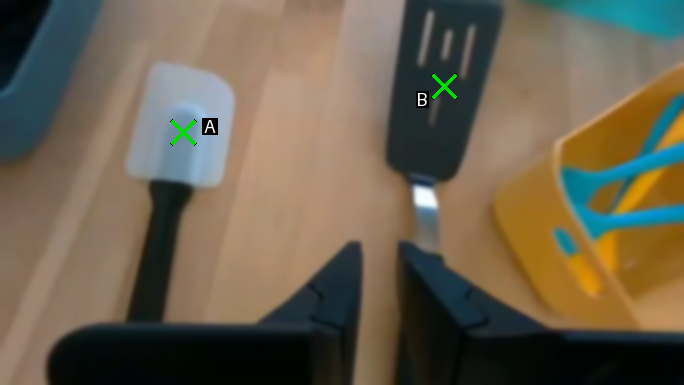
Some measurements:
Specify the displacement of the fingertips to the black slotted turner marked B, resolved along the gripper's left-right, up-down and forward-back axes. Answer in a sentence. Head 6.6 cm right, 4.4 cm up and 18.7 cm forward.
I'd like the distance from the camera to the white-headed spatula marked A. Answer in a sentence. It's 23.4 cm away.
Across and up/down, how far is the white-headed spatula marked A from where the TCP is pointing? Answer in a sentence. Jog 12.1 cm left and 1.6 cm up.
